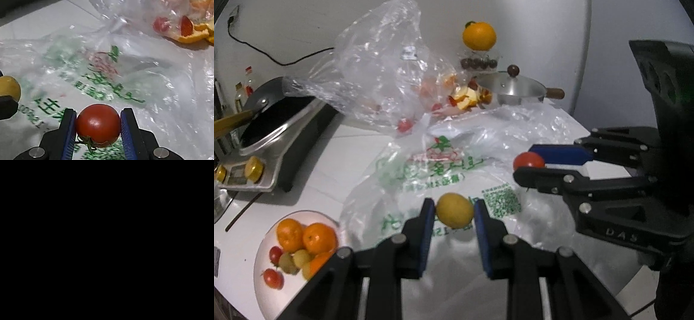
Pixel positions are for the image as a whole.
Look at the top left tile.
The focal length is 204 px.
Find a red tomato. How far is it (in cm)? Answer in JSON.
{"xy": [98, 125], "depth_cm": 11.1}
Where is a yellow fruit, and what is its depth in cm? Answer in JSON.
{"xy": [5, 88], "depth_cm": 13.6}
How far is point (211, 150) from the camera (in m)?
0.181
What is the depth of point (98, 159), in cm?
18.3
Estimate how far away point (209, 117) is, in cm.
21.0
